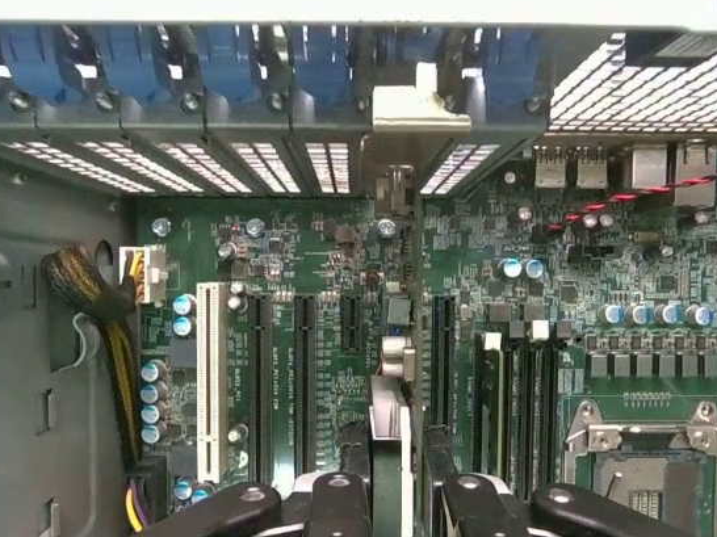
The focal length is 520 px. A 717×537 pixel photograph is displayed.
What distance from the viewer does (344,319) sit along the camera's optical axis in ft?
0.73

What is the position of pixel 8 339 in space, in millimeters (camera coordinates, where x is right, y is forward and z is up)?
(-106, 155, -22)

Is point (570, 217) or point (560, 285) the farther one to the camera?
point (560, 285)

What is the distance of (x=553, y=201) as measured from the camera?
0.23 m

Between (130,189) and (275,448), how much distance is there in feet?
0.41

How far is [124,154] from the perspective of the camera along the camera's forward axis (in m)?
0.15

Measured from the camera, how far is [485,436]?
0.739 ft

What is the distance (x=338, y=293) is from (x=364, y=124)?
11.5 cm

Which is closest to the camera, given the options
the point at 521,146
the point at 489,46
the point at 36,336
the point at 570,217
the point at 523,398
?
the point at 489,46

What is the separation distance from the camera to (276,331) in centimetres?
23.1

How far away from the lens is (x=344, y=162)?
0.532 ft

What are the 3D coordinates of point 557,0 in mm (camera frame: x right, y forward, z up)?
(32, 83, 43)

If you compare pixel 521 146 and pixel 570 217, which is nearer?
pixel 521 146

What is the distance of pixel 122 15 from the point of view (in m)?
0.08

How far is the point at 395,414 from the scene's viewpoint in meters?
0.14

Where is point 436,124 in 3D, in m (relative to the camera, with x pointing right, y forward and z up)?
(0.019, 0.125, 0.035)

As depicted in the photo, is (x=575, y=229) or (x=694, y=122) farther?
(x=575, y=229)

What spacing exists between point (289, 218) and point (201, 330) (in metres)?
0.06

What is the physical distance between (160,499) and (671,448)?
231 millimetres

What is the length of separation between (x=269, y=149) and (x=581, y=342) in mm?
167

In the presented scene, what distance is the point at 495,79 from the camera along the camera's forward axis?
0.376ft

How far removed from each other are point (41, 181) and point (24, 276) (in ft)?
0.11

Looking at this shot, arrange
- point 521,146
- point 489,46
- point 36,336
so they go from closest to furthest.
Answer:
1. point 489,46
2. point 521,146
3. point 36,336
